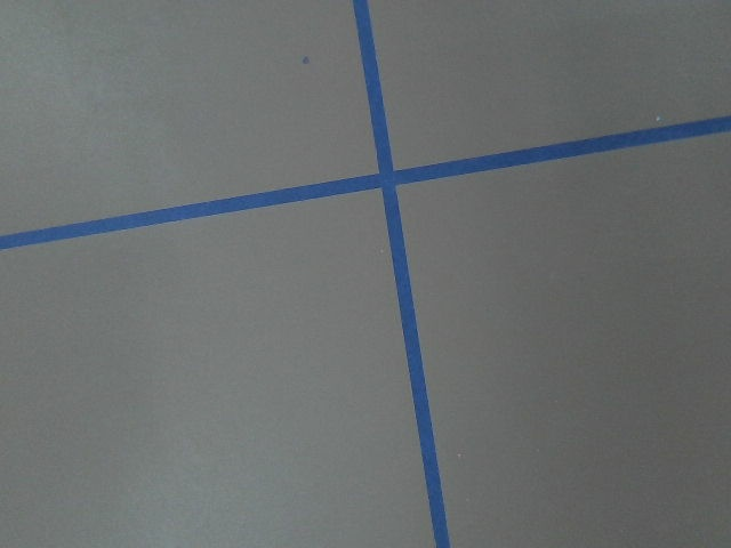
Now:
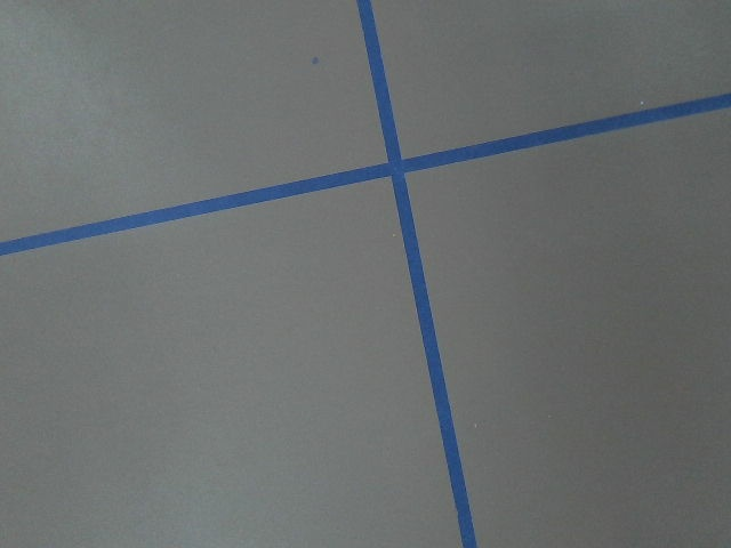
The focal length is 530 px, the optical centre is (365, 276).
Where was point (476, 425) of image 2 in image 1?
[459, 453]
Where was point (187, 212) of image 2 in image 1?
[169, 217]
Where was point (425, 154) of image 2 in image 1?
[418, 166]
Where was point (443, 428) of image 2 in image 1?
[424, 454]
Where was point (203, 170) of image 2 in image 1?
[186, 174]
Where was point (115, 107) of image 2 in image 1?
[99, 104]
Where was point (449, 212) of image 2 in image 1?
[441, 229]
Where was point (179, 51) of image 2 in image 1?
[165, 47]
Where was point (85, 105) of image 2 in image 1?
[67, 101]
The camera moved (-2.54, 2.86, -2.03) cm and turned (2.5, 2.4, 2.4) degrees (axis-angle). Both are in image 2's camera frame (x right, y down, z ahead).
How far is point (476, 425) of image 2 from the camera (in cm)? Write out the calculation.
In image 1: (459, 453)
Lens distortion: small
Corrected for the turn = (459, 453) rotated by (-2.5, -2.4, -2.4) degrees = (445, 474)
Parallax in y = 474 − 425 = 49 px
Pixels from centre = 474 − 276 = 198 px
Depth = (focal length × move down − pixels from centre × move ahead) / parallax = (530 × 2.86 − 198 × (-2.03)) / 49 = (1515.8 − (-401.94)) / 49 = 1917.74 / 49 = 39.1 cm
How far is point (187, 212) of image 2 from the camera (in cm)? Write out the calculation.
In image 1: (169, 217)
Lens distortion: small
Corrected for the turn = (169, 217) rotated by (-2.5, -2.4, -2.4) degrees = (142, 248)
Parallax in x = 142 − 187 = -45 px
Pixels from centre = 142 − 365 = -223 px
Depth = (focal length × move right − pixels from centre × move ahead) / parallax = (530 × (-2.54) − (-223) × (-2.03)) / (-45) = (-1346.2 − 452.69) / (-45) = -1798.89 / (-45) = 40.0 cm
